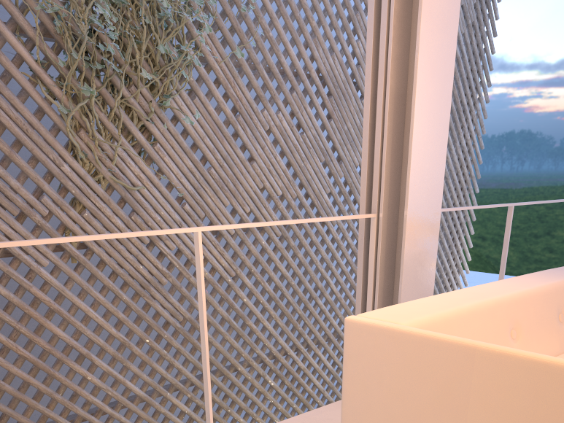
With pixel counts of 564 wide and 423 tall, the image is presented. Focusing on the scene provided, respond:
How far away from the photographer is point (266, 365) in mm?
3654

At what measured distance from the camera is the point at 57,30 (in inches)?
104

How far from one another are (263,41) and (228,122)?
421mm

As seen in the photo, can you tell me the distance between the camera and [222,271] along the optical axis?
3.28 metres

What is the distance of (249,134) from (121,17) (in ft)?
2.81

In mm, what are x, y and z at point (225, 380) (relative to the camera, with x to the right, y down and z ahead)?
(-328, 926, 3394)

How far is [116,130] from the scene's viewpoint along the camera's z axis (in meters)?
2.83

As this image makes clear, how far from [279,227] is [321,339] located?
830mm

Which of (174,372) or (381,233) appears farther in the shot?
(174,372)

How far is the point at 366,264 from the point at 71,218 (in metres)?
1.47

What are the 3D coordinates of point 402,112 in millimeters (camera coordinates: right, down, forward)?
(302, -229, 1700)

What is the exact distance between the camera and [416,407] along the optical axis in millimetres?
977

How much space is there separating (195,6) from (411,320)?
2412mm

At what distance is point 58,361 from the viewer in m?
2.63

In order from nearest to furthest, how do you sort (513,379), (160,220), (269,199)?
(513,379), (160,220), (269,199)

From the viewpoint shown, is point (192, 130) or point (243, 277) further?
point (243, 277)

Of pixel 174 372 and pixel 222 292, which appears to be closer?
pixel 222 292

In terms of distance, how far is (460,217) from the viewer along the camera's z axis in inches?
211

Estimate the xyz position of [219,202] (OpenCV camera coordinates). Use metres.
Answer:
(-0.31, -0.04, 3.27)

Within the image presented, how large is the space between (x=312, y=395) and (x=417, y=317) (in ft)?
9.90

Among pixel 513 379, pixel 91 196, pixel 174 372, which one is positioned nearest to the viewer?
pixel 513 379

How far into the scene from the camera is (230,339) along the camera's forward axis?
10.9ft

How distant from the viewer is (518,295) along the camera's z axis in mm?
1300
